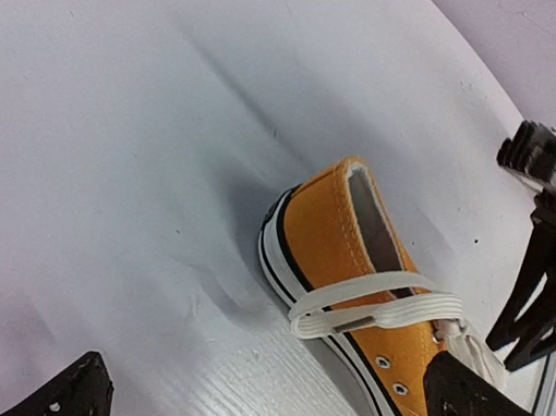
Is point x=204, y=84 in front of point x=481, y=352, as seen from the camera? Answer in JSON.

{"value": false}

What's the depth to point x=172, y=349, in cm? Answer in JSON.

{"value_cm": 17.1}

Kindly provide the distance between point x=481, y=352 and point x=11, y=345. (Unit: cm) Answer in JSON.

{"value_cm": 23.7}

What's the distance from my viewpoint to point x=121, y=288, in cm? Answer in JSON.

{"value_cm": 17.0}

